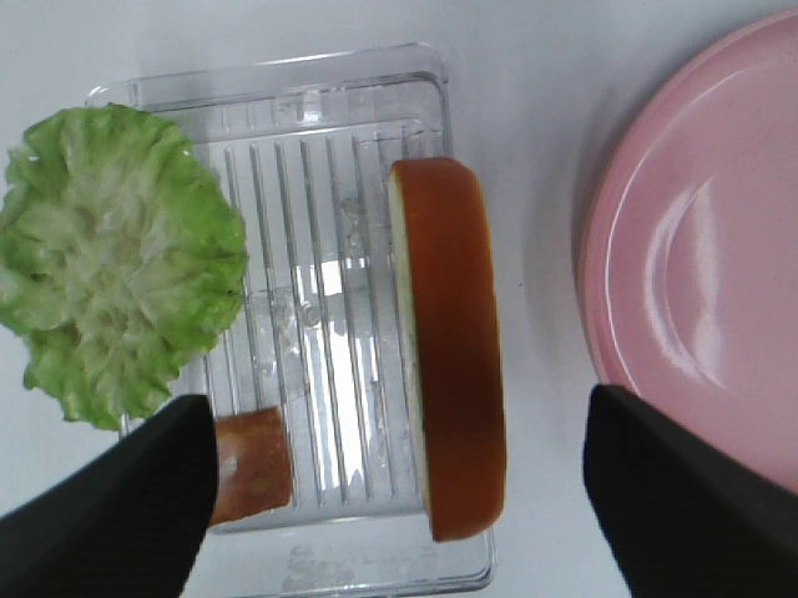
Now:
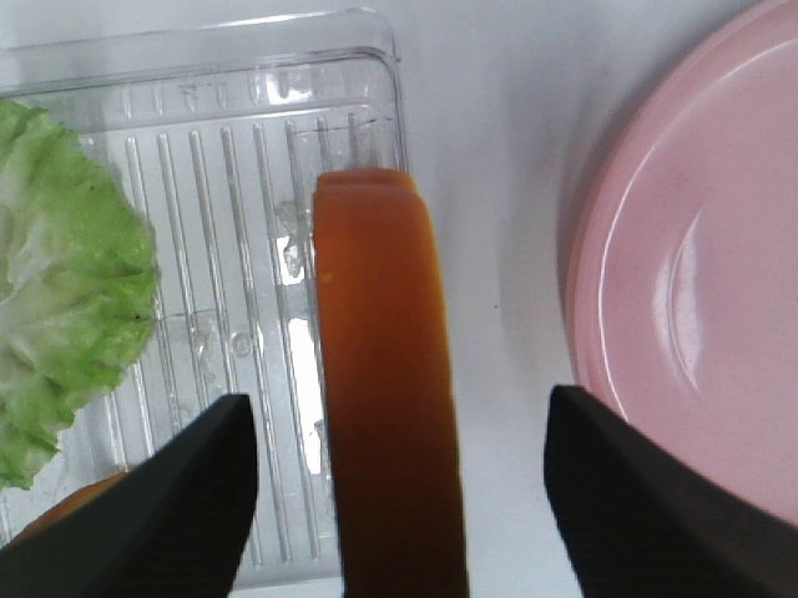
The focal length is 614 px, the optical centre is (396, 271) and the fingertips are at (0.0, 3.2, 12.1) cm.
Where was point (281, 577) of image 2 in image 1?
[339, 516]
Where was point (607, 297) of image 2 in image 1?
[612, 275]
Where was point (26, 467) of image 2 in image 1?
[148, 405]
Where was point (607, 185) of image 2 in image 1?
[610, 181]
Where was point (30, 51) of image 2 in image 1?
[152, 80]
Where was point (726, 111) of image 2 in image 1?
[708, 121]
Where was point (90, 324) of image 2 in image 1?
[195, 295]
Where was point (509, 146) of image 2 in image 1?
[531, 152]
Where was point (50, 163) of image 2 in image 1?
[171, 166]
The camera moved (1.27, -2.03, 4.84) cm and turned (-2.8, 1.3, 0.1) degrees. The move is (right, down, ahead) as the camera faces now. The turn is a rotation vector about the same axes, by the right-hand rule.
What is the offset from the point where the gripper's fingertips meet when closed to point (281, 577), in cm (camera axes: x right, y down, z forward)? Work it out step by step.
Match in image 1: (339, 516)
Lens distortion: small
With the camera's turn undone = (339, 516) rotated by (2.8, -1.3, -0.1) degrees = (326, 482)
Disparity in y = 482 - 577 = -95 px
Pixels from centre = 482 - 271 = 211 px
Depth = (focal length · move down - pixels from centre · move ahead) / disparity = (614 · (-2.03) - 211 · 4.84) / (-95) = (-1246.42 - 1021.24) / (-95) = -2267.66 / (-95) = 23.9 cm
Right of the camera = (x - centre x) · depth / focal length = (281 - 396) · 23.9 / 614 = -4.5 cm
Down from the camera = (y - centre y) · depth / focal length = (577 - 271) · 23.9 / 614 = 11.9 cm
Offset = (right, down, depth) - fingertips = (-4.5, 11.9, 23.9) - (0.0, 3.2, 12.1) = (-4.5, 8.7, 11.8) cm
If I closed now, would that point be between the fingertips? no
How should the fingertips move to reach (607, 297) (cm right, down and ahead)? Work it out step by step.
Match in image 1: (612, 275)
Lens distortion: small
With the camera's turn undone = (612, 275) rotated by (2.8, -1.3, -0.1) degrees = (597, 245)
Disparity in y = 245 - 297 = -52 px
Pixels from centre = 245 - 271 = -26 px
Depth = (focal length · move down - pixels from centre · move ahead) / disparity = (614 · (-2.03) - (-26) · 4.84) / (-52) = (-1246.42 - (-125.84)) / (-52) = -1120.58 / (-52) = 21.5 cm
Right of the camera = (x - centre x) · depth / focal length = (607 - 396) · 21.5 / 614 = 7.4 cm
Down from the camera = (y - centre y) · depth / focal length = (297 - 271) · 21.5 / 614 = 0.9 cm
Offset = (right, down, depth) - fingertips = (7.4, 0.9, 21.5) - (0.0, 3.2, 12.1) = (7.4, -2.3, 9.4) cm
If I closed now, would that point be between the fingertips? no
